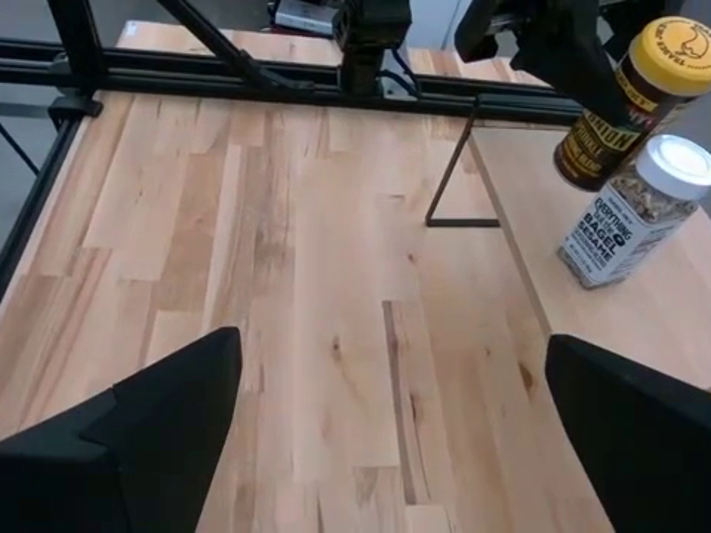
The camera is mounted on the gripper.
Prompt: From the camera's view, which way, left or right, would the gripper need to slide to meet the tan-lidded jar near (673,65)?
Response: right

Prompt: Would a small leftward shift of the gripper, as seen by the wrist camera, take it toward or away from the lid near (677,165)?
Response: away from

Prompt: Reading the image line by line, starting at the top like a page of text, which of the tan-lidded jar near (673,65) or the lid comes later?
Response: the lid

